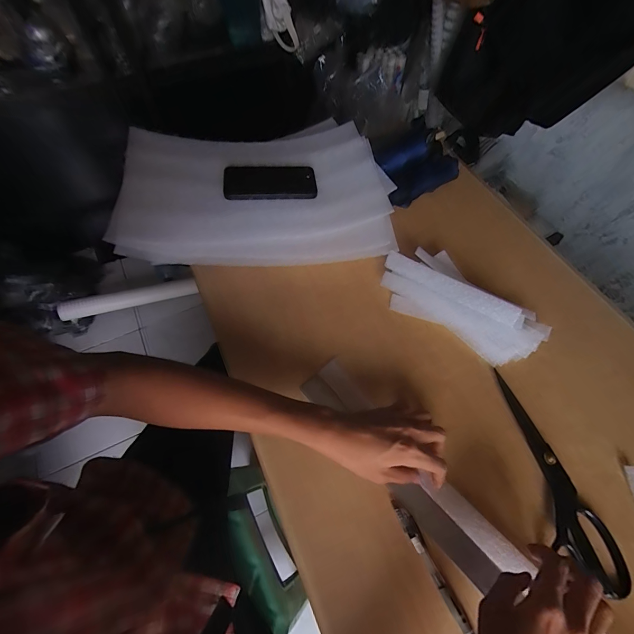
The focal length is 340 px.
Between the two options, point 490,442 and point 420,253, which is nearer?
point 490,442

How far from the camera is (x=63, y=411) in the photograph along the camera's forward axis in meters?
0.265

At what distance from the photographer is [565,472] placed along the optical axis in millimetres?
395

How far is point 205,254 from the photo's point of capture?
0.503m

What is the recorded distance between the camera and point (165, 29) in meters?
0.958

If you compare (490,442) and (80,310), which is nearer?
(490,442)

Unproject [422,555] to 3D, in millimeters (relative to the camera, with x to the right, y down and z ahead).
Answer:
(112, 251, 355)

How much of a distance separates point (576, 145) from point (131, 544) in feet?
4.543

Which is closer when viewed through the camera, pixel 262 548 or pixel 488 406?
pixel 488 406

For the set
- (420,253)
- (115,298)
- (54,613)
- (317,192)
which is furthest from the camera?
(115,298)

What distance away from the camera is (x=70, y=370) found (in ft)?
0.949

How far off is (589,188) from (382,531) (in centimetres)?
118.3

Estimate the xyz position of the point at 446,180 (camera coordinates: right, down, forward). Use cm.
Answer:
(24.0, -25.3, 62.6)

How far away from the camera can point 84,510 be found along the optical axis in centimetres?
32.9

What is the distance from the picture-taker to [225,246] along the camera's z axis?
0.513 metres

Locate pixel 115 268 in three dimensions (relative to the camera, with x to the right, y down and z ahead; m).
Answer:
(-0.856, -0.208, 1.433)

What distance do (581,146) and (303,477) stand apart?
3.989 feet

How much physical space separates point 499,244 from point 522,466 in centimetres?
34.3

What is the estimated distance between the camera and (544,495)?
0.382m

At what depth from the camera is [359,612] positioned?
0.332 metres

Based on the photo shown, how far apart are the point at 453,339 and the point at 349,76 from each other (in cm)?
112.2

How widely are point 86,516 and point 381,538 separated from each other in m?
0.297

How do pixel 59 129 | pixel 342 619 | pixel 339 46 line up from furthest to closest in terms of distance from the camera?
pixel 339 46 > pixel 59 129 > pixel 342 619
